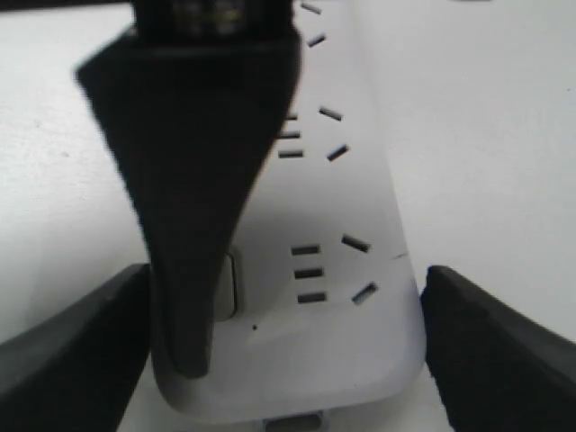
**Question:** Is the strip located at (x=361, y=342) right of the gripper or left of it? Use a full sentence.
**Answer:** In this image, the strip located at (x=361, y=342) sits on the gripper's right.

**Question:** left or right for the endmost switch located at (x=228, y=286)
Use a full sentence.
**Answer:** Aligning the TCP with the endmost switch located at (x=228, y=286) requires a shift to the left.

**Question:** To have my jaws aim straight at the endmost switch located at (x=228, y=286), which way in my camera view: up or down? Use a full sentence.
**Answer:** In my own camera frame, to point at the endmost switch located at (x=228, y=286) I have to go up.

